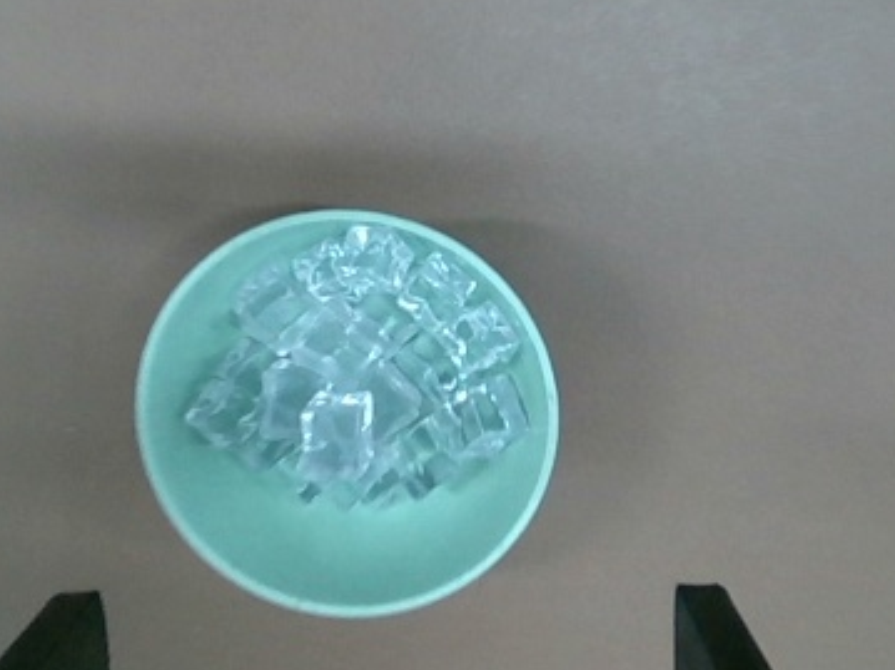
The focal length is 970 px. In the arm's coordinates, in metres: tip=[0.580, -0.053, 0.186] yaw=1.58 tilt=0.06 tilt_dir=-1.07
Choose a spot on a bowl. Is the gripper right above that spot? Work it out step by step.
Bowl: at (215, 511)
Going straight down, the gripper lands at: (441, 365)
Error right in the image ≈ -0.076 m
Error up in the image ≈ -0.049 m
Image right, in the arm's axes = (cos(yaw), sin(yaw)) = (cos(1.58), sin(1.58)) = (-0.009, 1.000)
Image up, in the arm's axes = (-sin(yaw), cos(yaw)) = (-1.000, -0.009)
Move = error right × image right + error up × image up = -0.076 × (-0.009, 1.000) + (-0.049) × (-1.000, -0.009) = (0.050, -0.076) m
New position = tip + move = (0.580, -0.053) + (0.050, -0.076) = (0.630, -0.129) m
Length of the move = √(0.050² + (-0.076)²) = 0.091 m
Lined up (within 0.02 m)? 0.091 ≥ 0.02, so no
